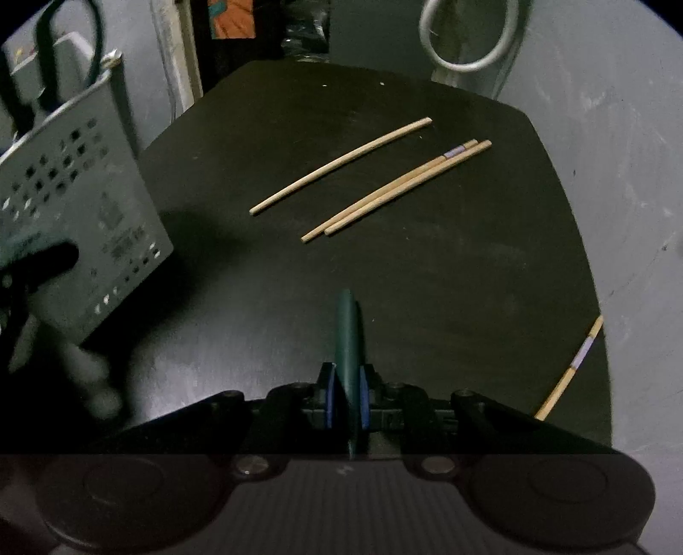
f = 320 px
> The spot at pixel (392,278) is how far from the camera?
Around 218 mm.
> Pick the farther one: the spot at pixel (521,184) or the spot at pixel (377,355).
The spot at pixel (521,184) is deeper.
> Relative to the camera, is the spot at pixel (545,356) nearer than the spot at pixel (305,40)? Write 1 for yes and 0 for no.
1
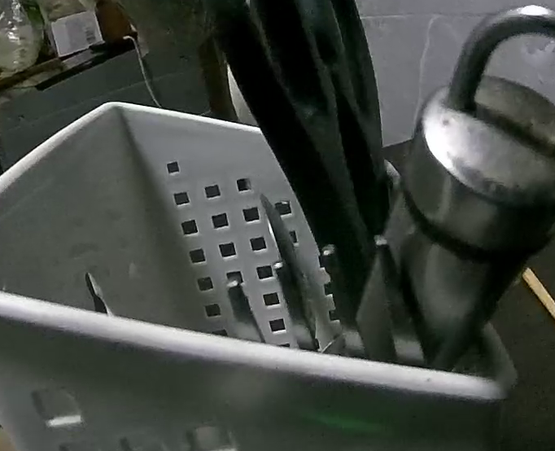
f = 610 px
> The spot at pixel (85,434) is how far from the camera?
Around 83 mm.
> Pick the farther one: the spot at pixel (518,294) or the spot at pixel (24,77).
The spot at pixel (24,77) is deeper.
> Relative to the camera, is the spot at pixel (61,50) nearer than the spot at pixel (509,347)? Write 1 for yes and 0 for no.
0
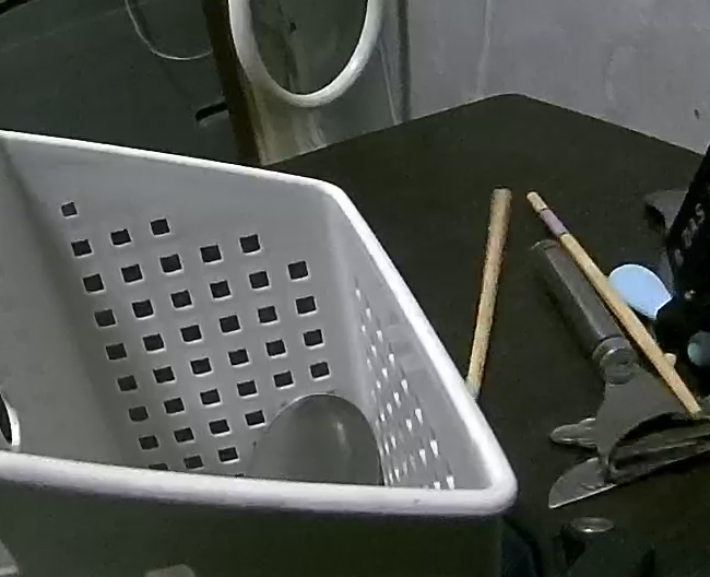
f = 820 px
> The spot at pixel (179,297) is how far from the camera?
Around 202 mm.
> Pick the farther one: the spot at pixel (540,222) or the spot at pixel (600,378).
The spot at pixel (540,222) is deeper.
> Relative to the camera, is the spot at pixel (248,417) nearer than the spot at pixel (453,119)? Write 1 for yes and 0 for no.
1
